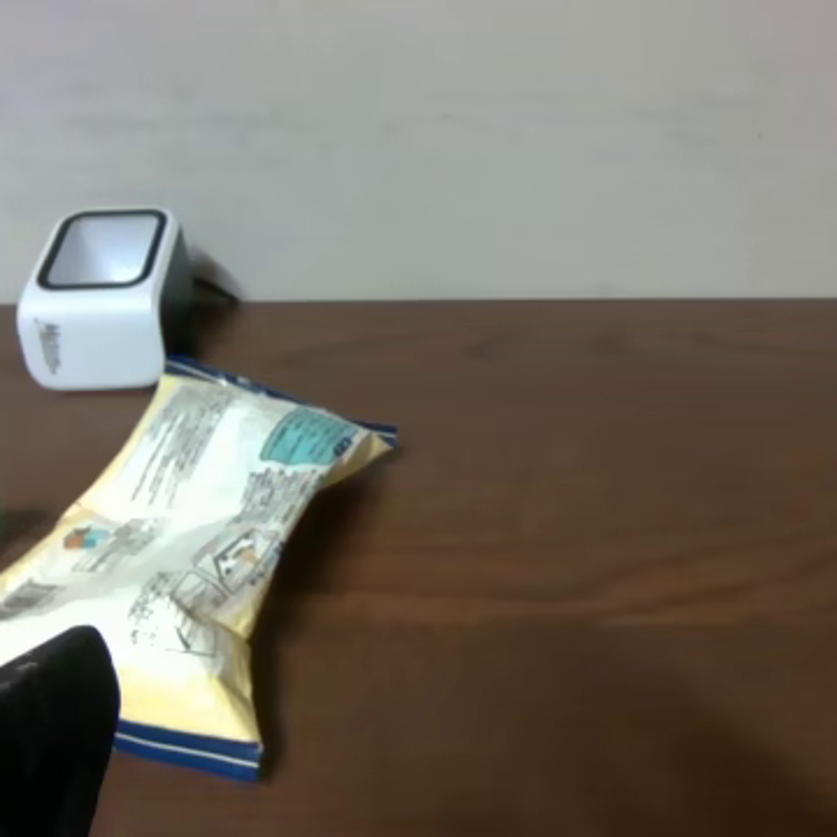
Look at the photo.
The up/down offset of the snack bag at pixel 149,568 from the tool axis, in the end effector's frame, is 10 cm down.
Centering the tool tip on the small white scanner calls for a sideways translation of 24 cm left.
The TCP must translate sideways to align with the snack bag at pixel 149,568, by 13 cm left.
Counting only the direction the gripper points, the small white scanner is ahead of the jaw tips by 38 cm.
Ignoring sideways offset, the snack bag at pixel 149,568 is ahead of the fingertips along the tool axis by 16 cm.
